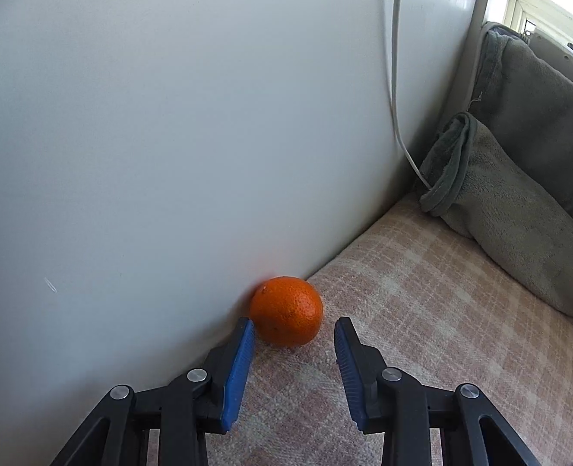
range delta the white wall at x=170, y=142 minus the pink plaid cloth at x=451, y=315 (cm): -9.2
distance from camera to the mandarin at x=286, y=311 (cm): 11.1
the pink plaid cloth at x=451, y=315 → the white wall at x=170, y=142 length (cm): 18.0
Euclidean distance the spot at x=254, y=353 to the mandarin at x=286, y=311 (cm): 3.3
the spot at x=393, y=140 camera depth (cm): 15.6
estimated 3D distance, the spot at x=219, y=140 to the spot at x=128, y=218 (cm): 2.9
